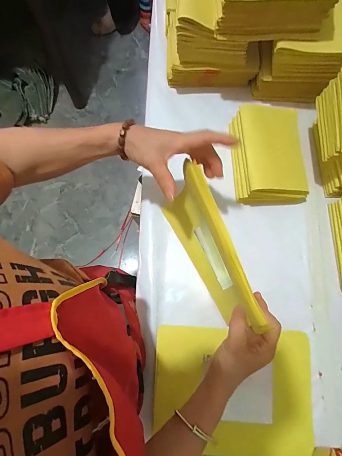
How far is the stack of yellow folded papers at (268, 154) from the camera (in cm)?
48.8
